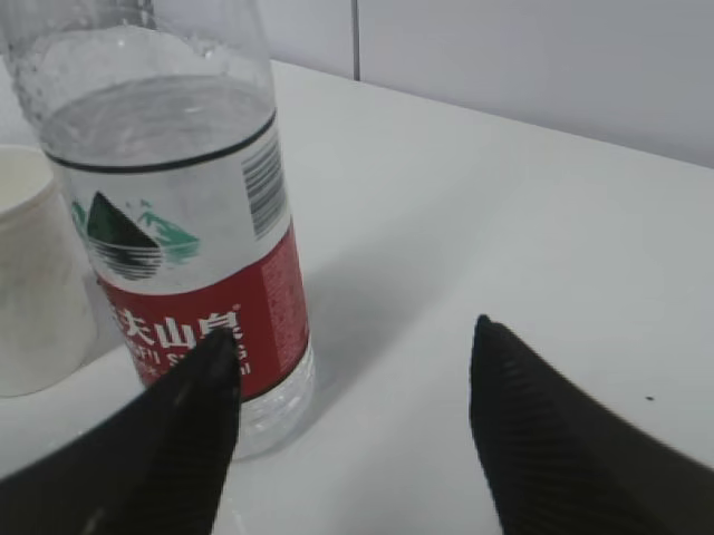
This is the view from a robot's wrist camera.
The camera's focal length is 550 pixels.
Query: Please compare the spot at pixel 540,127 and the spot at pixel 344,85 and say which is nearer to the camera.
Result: spot at pixel 540,127
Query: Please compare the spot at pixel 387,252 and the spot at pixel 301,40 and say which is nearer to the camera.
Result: spot at pixel 387,252
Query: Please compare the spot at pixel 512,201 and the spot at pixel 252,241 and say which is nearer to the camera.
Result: spot at pixel 252,241
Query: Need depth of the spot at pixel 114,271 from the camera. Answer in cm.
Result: 14.9
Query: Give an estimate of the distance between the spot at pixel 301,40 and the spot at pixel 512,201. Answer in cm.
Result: 30.4
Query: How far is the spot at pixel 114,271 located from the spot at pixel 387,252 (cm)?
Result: 17.4
